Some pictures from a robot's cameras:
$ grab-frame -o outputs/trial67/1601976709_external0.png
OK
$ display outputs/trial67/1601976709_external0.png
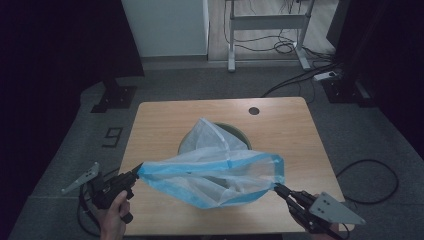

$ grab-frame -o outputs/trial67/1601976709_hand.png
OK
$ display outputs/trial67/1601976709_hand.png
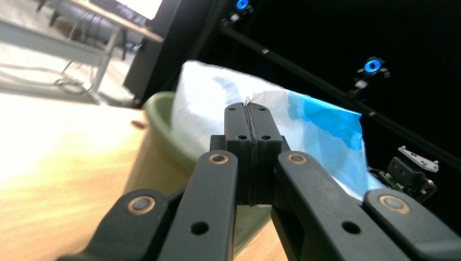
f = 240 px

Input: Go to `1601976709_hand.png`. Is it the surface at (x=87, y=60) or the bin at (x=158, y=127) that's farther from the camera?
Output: The surface at (x=87, y=60)
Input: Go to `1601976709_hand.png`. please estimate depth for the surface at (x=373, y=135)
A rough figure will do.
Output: Approximately 47 inches
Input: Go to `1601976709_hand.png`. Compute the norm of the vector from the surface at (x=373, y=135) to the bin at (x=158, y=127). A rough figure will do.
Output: Approximately 49 inches
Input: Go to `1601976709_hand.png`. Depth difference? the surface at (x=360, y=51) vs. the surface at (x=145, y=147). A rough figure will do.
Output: Approximately 38 inches
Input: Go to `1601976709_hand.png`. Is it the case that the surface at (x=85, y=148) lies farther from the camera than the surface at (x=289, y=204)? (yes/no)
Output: Yes
